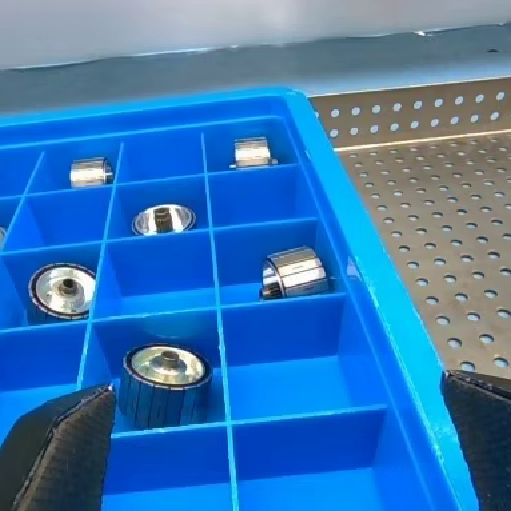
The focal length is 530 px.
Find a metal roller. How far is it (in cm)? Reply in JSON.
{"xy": [164, 390], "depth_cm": 19.7}
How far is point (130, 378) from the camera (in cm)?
20.3
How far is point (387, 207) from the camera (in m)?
0.35
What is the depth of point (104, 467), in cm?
9.7
